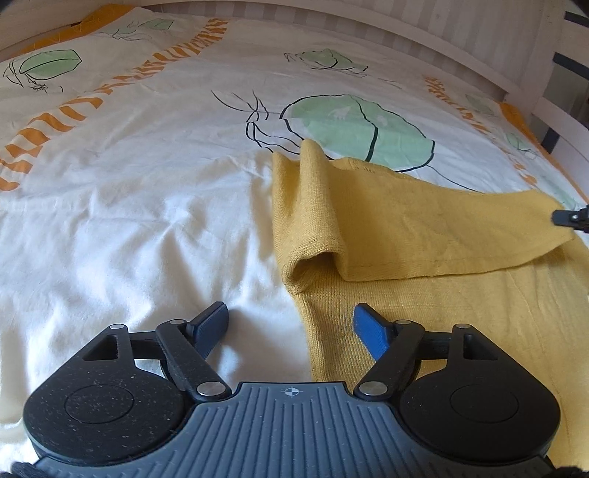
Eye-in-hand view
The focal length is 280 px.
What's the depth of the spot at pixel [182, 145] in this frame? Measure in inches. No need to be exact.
About 9 inches
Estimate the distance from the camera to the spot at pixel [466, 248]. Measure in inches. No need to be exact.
About 8 inches
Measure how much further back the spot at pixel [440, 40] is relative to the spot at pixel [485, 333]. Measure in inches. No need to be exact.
About 24 inches
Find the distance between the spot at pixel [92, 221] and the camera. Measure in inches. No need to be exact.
About 6 inches
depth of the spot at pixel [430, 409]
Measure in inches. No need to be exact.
About 2 inches
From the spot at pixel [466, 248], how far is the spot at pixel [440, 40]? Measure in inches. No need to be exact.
About 43 inches
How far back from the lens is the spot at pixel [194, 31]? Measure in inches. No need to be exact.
About 27 inches
